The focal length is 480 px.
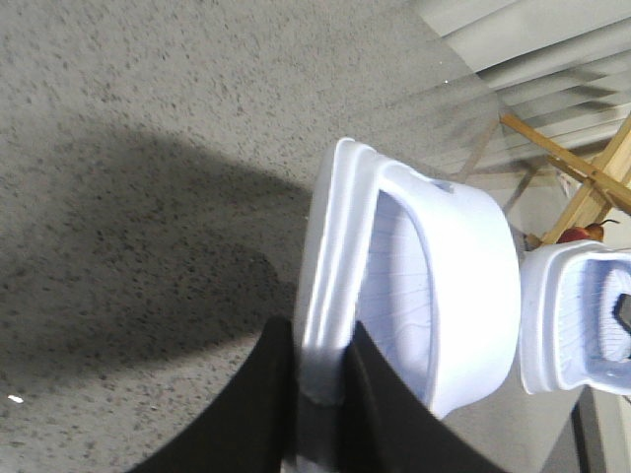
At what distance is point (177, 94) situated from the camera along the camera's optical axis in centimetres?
25.7

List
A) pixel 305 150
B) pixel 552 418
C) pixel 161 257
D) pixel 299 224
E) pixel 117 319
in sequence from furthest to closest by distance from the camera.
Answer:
1. pixel 552 418
2. pixel 305 150
3. pixel 299 224
4. pixel 161 257
5. pixel 117 319

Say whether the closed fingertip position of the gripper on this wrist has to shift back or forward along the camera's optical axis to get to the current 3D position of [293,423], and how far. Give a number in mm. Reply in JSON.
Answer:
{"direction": "back", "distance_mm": 19}

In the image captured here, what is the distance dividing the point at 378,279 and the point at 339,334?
0.257 ft

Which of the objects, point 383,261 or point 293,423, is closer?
point 293,423

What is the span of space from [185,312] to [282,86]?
0.581 feet

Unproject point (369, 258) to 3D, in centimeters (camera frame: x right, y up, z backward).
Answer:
(1.9, -1.5, -17.4)

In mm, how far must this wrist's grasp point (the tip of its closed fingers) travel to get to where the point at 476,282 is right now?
84

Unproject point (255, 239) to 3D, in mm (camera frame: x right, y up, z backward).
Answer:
(-36, -14, -287)

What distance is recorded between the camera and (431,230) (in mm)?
165

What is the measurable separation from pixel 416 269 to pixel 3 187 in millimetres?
155

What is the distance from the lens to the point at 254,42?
322 millimetres

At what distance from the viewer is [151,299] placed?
22.1 centimetres

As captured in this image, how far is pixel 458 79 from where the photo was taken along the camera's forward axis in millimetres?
737

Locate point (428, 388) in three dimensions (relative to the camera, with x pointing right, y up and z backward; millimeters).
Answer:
(37, -57, -163)

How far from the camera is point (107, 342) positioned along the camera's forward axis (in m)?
0.201

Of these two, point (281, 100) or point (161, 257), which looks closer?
point (161, 257)

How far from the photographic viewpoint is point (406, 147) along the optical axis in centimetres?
51.7

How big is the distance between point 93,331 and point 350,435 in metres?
0.142

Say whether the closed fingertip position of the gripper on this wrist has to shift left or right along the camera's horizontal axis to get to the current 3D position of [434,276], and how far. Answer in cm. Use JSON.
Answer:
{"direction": "right", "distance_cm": 3.9}

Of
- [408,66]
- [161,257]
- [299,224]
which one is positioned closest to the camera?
[161,257]

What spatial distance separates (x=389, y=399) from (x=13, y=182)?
0.544 feet

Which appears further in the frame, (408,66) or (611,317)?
(408,66)

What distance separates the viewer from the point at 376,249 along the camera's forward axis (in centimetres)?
17.7

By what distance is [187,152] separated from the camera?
0.256m

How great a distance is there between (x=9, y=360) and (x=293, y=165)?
206mm

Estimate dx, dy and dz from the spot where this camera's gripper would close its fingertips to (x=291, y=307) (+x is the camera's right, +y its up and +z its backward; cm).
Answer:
(-1.5, -2.4, -18.7)
